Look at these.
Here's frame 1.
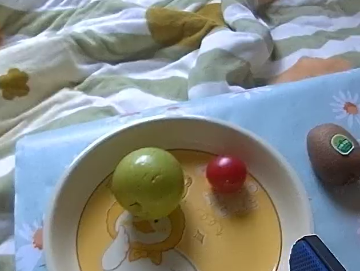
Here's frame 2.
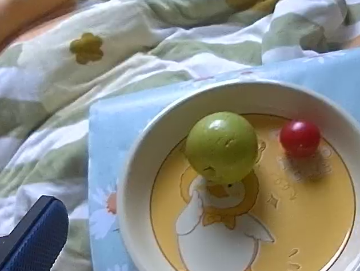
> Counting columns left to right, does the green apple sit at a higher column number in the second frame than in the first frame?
Yes.
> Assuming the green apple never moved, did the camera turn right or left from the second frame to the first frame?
Right.
